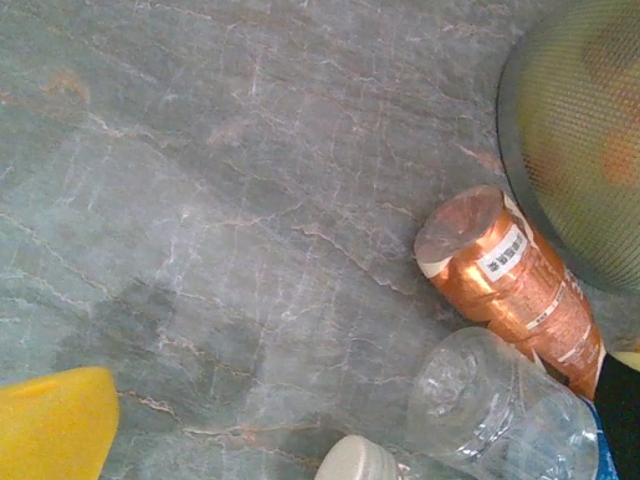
| TCP aim correction toward the white cap at (354, 470) | 0.0 inches right, 4.5 inches down |
| the white cap at (354, 470) forward separation from the fingertips along the gripper's axis | 2.4 inches |
